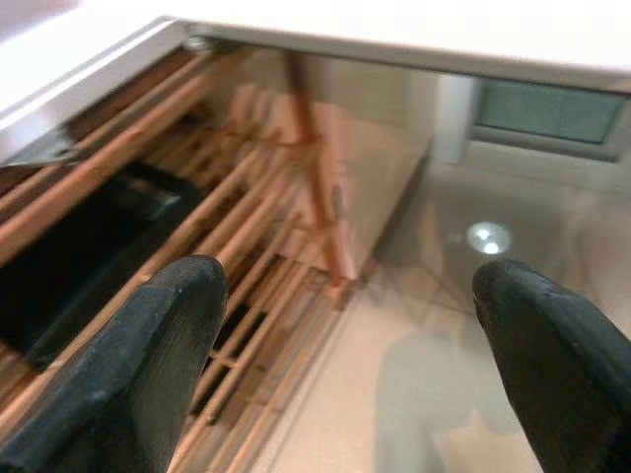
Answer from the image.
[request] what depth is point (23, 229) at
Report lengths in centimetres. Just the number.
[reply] 25
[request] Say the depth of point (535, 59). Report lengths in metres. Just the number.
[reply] 0.19
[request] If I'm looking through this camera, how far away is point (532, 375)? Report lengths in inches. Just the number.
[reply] 3
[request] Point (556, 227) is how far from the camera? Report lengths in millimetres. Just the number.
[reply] 916
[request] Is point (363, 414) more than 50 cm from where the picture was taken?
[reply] Yes.
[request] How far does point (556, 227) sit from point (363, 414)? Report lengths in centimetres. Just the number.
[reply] 60
